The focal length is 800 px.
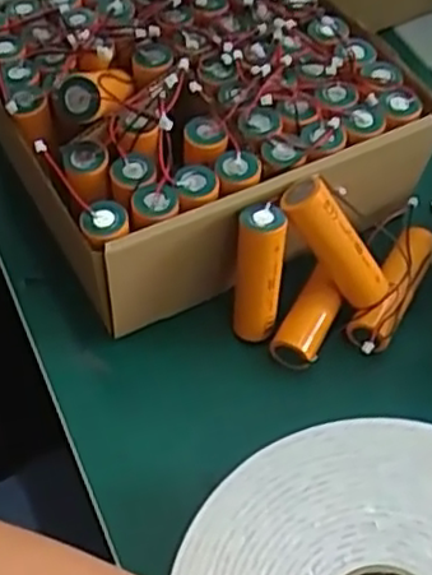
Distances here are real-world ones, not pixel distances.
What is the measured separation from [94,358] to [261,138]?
0.135 metres

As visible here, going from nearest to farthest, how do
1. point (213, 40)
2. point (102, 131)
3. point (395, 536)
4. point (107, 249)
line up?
point (395, 536) < point (107, 249) < point (102, 131) < point (213, 40)

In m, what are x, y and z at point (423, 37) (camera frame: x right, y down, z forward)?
(0.131, -0.157, 0.533)

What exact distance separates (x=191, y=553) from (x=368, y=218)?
20.0 centimetres

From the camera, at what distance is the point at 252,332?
40.0 cm

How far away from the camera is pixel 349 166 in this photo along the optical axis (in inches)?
15.15

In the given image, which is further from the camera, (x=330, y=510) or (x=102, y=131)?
(x=102, y=131)

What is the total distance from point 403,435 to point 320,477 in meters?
0.038

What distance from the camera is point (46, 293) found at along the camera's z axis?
427 millimetres

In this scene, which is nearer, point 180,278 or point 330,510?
point 330,510

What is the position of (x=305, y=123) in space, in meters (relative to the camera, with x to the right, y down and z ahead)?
(0.042, -0.077, 0.393)

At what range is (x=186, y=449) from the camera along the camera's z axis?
39.8 cm

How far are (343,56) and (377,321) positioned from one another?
135mm

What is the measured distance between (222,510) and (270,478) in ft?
0.079

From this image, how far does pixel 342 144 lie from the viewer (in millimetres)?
387

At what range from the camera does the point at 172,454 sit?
397 millimetres

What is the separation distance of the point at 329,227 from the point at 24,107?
161 millimetres

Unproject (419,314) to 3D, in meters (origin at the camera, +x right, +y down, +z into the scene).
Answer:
(0.103, 0.014, 0.417)

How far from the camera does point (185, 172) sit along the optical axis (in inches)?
14.74

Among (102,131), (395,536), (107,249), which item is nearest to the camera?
(395,536)

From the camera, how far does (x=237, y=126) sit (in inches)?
15.38

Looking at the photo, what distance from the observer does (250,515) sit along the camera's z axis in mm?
324

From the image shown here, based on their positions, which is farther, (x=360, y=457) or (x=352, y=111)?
(x=352, y=111)
